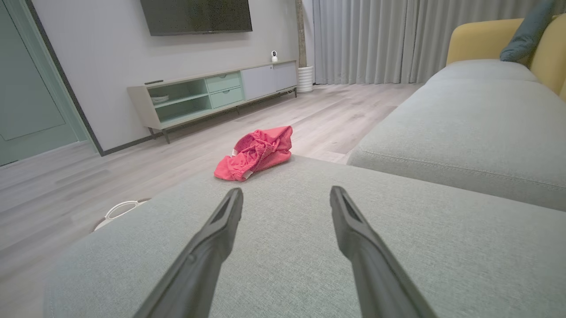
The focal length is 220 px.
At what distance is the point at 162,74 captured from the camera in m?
2.08

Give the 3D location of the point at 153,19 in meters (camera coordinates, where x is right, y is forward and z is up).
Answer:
(-1.135, 1.848, 1.377)

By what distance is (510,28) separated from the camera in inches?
67.27

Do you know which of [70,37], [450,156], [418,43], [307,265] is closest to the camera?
[307,265]

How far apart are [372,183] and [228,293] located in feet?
0.88

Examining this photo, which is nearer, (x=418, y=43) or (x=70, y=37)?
(x=70, y=37)

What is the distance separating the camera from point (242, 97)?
2.47 metres

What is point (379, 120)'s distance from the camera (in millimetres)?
1817

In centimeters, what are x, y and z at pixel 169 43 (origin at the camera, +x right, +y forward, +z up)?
(-109.3, 205.2, 128.2)

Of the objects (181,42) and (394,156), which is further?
(181,42)

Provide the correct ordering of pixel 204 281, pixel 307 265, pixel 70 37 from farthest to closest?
pixel 70 37
pixel 307 265
pixel 204 281

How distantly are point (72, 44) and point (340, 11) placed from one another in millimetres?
3416

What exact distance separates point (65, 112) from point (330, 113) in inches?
112.34

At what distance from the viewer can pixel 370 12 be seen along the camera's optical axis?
306.5cm

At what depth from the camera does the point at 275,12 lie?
2.90 m

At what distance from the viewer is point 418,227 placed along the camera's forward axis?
0.826ft

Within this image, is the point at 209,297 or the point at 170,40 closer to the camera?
the point at 209,297

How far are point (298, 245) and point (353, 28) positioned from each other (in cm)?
399.3

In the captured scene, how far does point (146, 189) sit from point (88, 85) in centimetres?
119.0

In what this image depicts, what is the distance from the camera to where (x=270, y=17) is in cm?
285.6

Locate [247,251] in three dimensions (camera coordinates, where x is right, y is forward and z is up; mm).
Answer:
(-42, 259, -89)

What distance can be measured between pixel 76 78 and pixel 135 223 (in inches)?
80.00

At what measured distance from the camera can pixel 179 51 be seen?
2.13 meters
